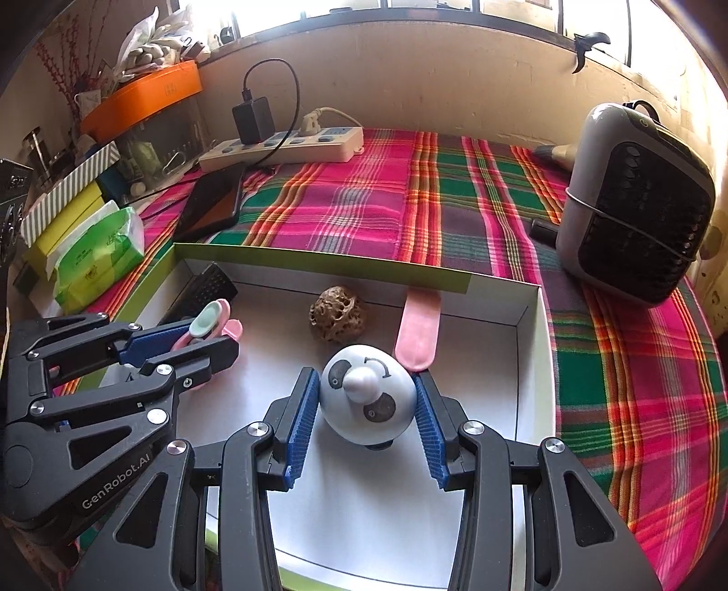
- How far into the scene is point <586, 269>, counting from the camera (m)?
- Around 0.145 metres.
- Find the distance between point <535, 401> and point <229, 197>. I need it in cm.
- That's roughly 31.1 centimetres.
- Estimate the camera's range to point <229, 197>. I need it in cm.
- That's 25.9 centimetres.
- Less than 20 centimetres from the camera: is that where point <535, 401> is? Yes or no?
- Yes
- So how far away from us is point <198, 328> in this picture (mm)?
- It's 128 millimetres away.
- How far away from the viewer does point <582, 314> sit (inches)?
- 5.7 inches or so.
